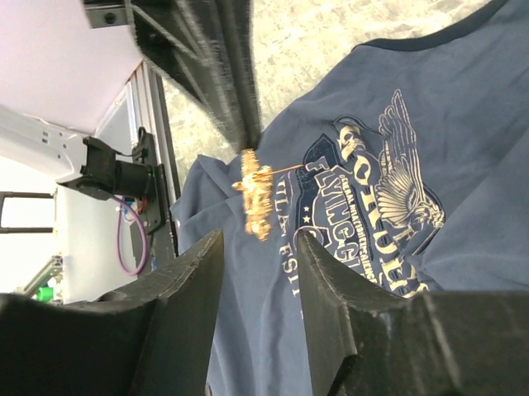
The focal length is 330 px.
Hey, is the brooch at pixel (258, 199) within 40 mm of your fingertips right now? (Y/N) Y.
